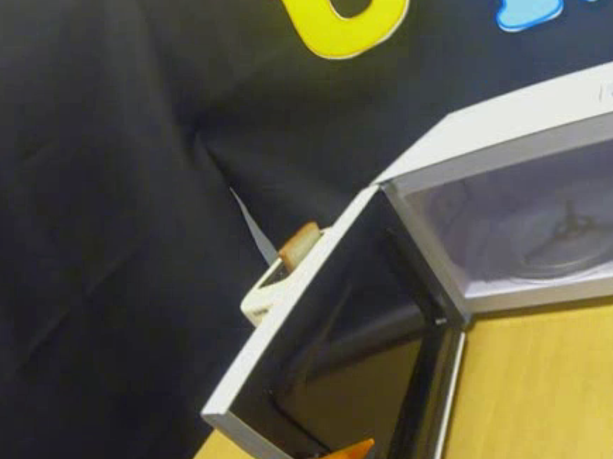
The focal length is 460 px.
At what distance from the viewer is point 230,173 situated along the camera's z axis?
1.201m

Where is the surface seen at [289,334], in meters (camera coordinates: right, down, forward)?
(-0.014, 0.075, 0.292)

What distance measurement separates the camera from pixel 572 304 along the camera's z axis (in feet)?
1.471

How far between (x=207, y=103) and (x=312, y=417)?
1.019 m

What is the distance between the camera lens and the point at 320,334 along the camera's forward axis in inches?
12.51

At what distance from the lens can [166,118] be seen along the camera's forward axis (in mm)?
1156

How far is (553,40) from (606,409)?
0.599 metres

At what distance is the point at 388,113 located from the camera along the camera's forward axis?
85.0 centimetres

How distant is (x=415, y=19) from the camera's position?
713 millimetres

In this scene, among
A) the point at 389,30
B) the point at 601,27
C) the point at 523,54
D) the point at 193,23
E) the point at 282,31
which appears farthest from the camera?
the point at 193,23

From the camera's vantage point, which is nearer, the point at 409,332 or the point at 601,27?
the point at 409,332

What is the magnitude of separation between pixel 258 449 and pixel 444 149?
384mm

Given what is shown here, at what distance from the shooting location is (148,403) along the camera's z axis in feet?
3.210

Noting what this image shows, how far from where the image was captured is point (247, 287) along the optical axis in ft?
3.949

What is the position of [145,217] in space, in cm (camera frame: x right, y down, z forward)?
(-40.1, -3.9, 108.5)

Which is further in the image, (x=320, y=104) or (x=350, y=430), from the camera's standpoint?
(x=320, y=104)

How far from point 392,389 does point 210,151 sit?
0.983 m

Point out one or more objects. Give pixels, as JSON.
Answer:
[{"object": "microwave", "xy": [574, 193]}]
